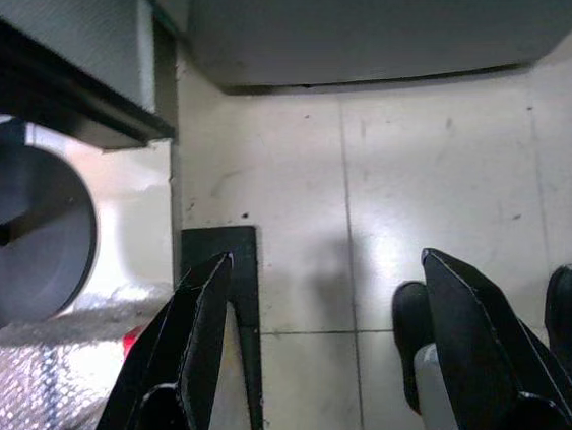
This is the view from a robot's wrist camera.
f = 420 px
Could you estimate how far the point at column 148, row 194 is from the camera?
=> 667 mm
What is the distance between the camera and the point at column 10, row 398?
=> 412 mm
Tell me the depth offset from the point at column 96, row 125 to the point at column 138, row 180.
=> 126 mm
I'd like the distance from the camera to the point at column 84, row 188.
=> 688 mm
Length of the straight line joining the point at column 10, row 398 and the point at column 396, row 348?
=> 511 mm
